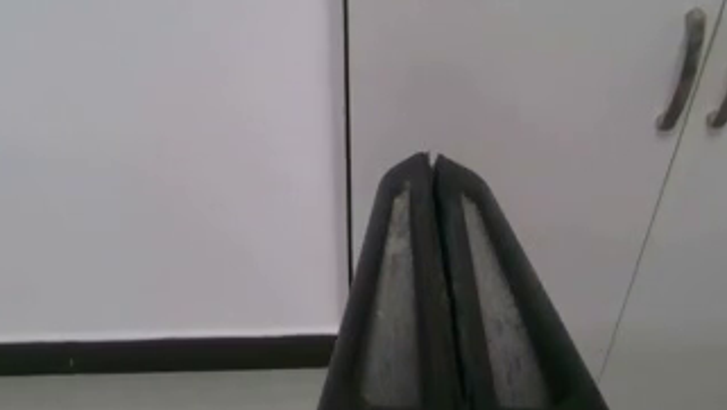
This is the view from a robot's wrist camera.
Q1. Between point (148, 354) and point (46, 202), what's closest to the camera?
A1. Point (46, 202).

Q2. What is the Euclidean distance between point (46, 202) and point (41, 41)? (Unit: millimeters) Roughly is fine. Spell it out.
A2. Two hundred seven millimetres.

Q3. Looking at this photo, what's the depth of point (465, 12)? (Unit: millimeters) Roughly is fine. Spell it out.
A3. Four hundred thirty millimetres.

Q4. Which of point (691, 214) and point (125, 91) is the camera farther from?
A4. Point (125, 91).

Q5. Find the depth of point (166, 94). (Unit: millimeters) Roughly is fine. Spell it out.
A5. Seven hundred sixty-seven millimetres.

